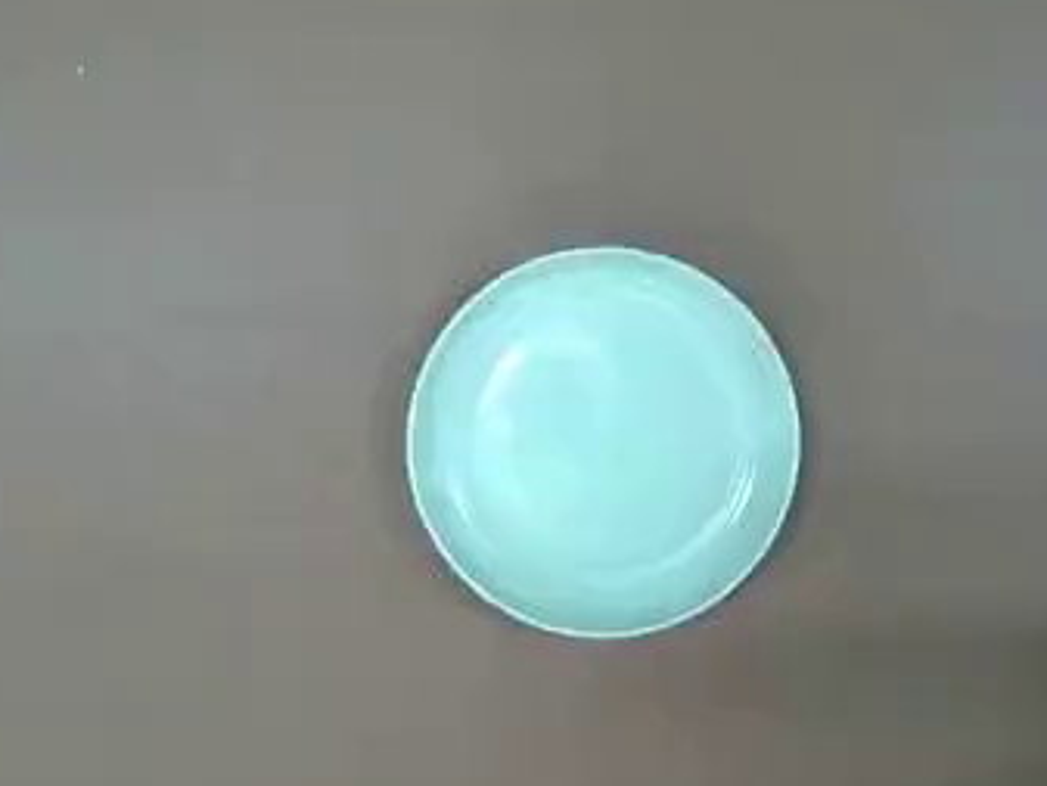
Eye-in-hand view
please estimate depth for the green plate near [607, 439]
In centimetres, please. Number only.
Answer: 63.2
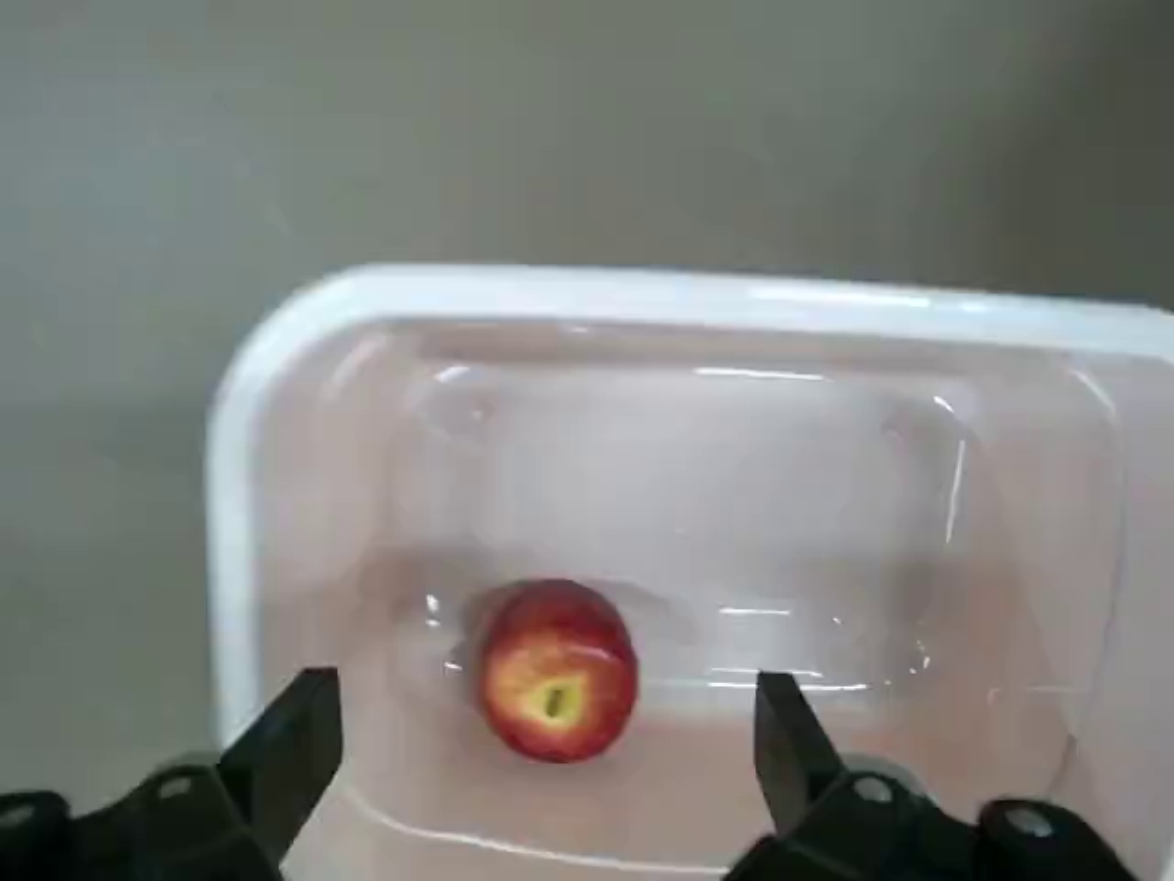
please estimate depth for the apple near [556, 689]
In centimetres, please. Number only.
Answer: 30.4
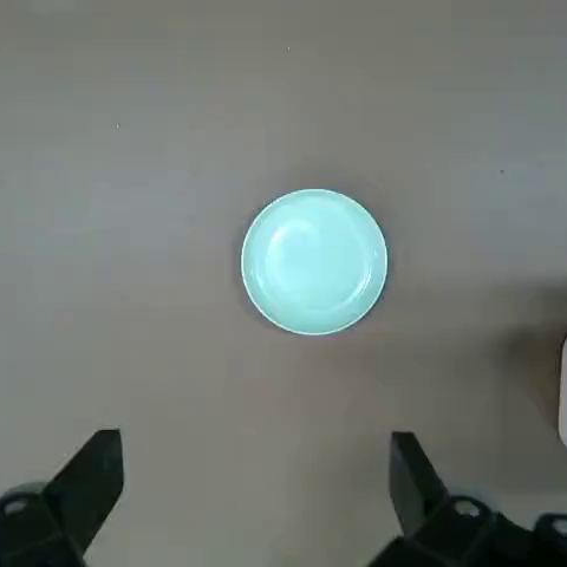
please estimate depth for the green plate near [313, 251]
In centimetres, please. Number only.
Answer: 64.2
